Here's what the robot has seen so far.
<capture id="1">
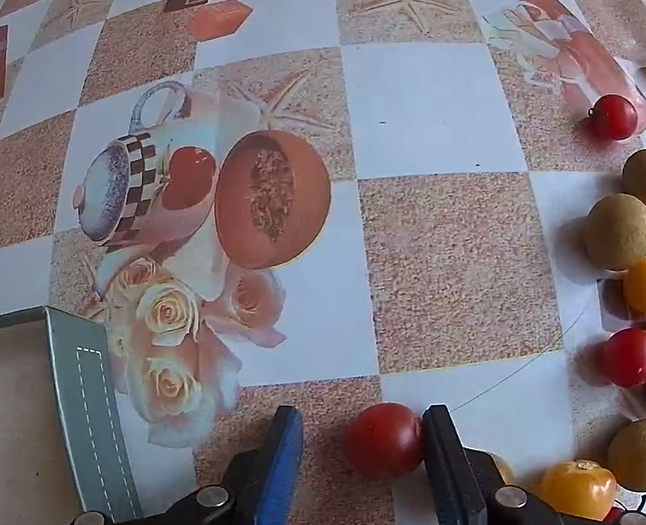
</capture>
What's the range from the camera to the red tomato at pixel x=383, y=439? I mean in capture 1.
Approximately 4 inches
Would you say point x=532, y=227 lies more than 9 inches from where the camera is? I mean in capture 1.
No
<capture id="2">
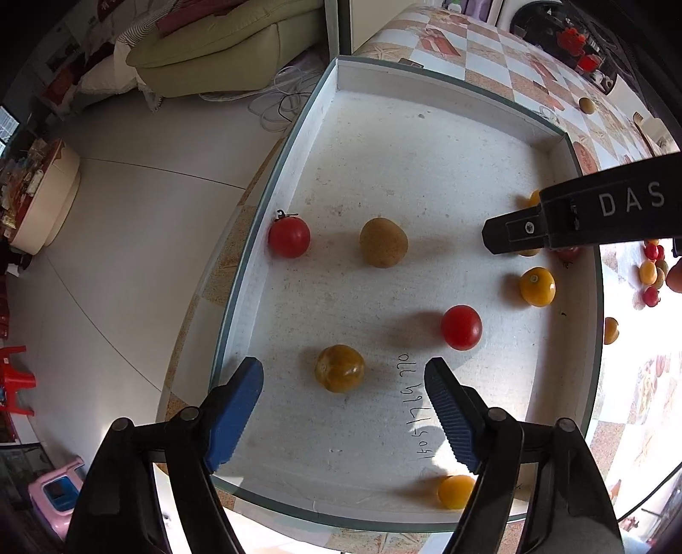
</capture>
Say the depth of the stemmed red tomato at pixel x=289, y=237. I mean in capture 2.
Approximately 5 inches
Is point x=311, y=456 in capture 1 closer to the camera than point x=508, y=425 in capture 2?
No
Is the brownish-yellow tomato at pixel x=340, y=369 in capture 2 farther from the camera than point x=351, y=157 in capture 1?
No
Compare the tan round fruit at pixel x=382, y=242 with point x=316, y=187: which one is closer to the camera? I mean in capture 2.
The tan round fruit at pixel x=382, y=242
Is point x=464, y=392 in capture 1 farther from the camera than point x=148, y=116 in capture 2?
No
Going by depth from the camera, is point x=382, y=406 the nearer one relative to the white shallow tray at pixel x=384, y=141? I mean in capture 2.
Yes
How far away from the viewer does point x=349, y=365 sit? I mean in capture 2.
Approximately 5 inches
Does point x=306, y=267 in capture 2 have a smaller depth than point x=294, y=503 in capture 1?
No
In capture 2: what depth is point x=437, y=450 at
Approximately 5 inches
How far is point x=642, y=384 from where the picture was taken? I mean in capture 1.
Approximately 4 inches
